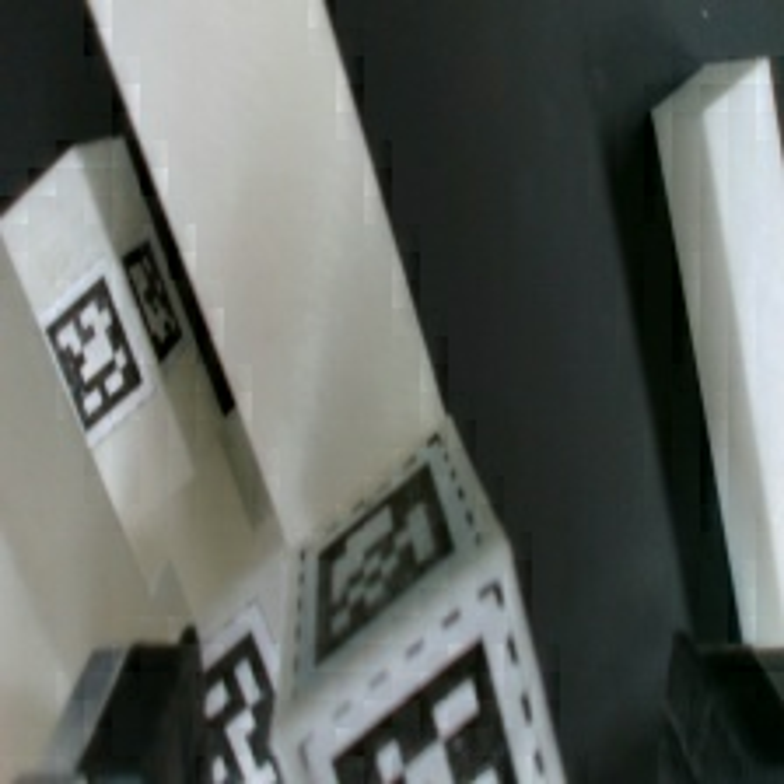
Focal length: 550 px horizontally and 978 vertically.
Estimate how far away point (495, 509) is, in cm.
20.7
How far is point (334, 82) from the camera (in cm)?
8.5
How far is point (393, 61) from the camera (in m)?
0.180
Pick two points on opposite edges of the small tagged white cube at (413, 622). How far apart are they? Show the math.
Physical span ≈ 3.1 cm
Opposite edges: (288, 651), (521, 599)
Apparent span = √((521 − 288)² + (651 − 599)²) = 239 px
